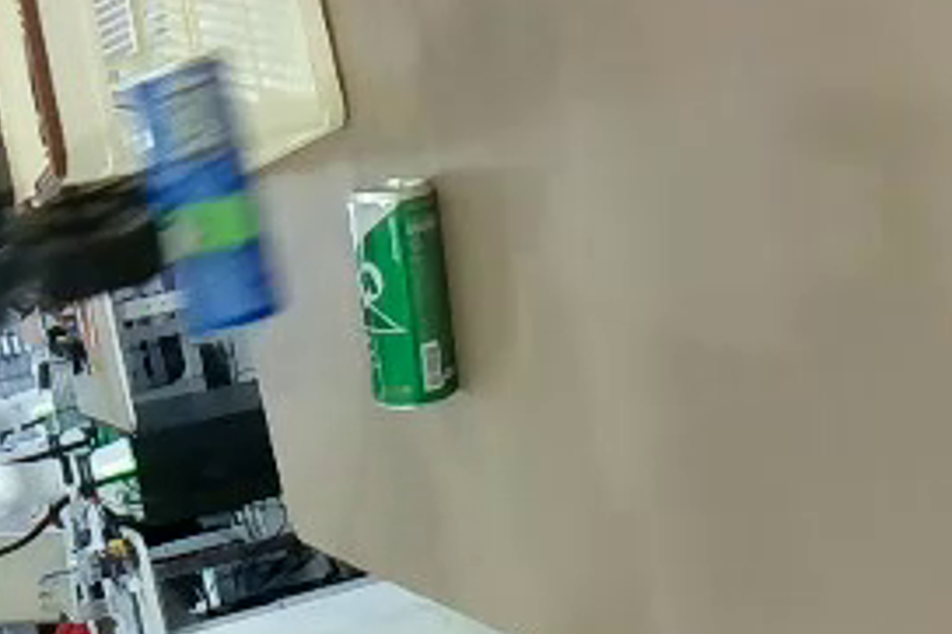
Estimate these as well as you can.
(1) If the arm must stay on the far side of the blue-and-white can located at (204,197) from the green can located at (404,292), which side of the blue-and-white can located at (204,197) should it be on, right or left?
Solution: left
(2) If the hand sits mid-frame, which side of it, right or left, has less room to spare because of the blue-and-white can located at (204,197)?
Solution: left
